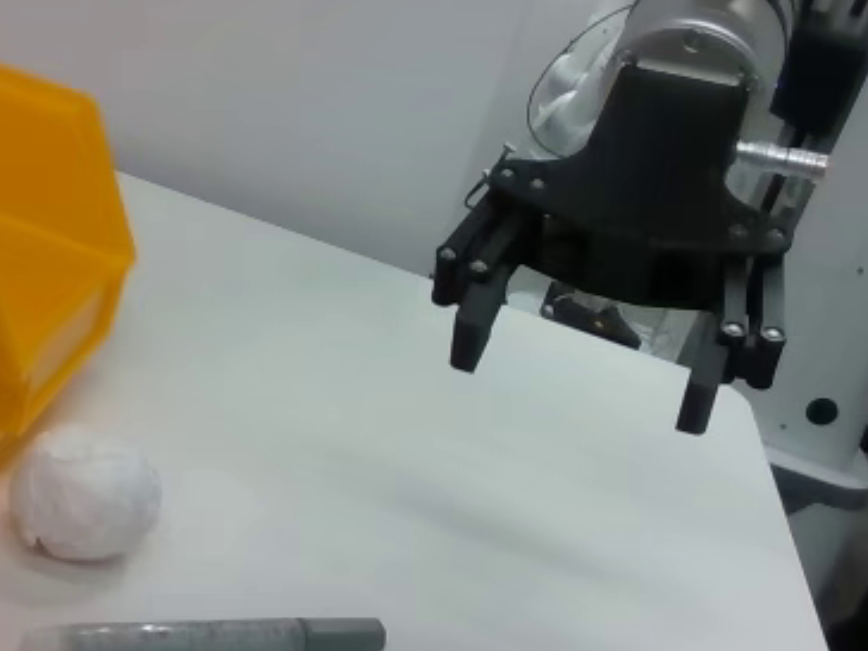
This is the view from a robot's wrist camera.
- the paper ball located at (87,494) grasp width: 5.1cm
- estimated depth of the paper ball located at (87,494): 48.6cm
